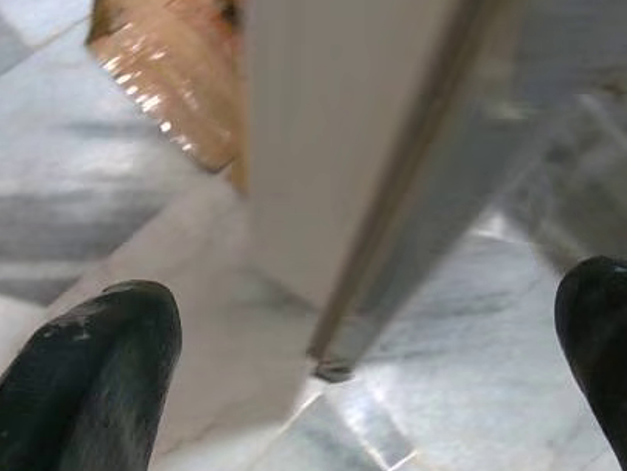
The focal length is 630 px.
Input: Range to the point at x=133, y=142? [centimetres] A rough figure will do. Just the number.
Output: 85
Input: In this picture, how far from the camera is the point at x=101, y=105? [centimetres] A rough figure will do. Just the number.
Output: 87
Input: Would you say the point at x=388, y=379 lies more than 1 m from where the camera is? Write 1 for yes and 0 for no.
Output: 0
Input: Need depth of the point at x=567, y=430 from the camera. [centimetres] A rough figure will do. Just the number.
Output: 75
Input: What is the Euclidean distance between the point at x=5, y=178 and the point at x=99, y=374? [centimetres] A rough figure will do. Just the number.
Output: 85
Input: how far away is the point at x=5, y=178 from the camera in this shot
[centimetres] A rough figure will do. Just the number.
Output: 83
